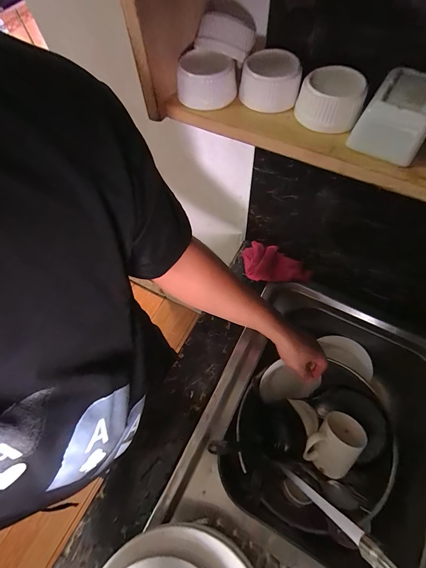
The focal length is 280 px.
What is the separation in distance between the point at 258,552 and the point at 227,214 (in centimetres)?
60.5

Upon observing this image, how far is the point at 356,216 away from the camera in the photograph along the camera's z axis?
44.5 cm

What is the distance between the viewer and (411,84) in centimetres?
26.3

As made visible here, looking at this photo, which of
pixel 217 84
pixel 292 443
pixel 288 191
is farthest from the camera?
pixel 292 443

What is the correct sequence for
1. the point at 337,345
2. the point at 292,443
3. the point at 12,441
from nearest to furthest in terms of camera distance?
the point at 12,441, the point at 292,443, the point at 337,345

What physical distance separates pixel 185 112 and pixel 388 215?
32.4 cm

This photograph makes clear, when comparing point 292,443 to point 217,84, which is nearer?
point 217,84

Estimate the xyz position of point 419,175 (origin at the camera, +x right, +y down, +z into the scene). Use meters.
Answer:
(0.195, -0.102, 0.258)

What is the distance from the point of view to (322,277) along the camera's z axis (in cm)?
61.8

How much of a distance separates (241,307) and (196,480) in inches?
11.56

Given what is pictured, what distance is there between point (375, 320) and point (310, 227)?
0.231 m

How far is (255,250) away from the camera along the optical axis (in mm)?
612

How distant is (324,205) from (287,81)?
0.718 ft

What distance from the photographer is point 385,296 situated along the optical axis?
0.573m

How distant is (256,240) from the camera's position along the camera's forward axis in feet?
2.054

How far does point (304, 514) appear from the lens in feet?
1.692

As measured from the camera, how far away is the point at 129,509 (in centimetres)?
45.1

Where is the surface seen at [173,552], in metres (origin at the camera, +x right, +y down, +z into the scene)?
(-0.051, 0.344, 0.370)

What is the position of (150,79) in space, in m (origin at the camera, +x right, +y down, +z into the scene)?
(-0.066, -0.216, 0.291)

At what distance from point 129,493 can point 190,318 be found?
92.2cm

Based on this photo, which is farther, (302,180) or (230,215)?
(230,215)

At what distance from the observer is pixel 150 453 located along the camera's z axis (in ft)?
1.602

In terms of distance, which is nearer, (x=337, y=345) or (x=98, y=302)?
(x=98, y=302)
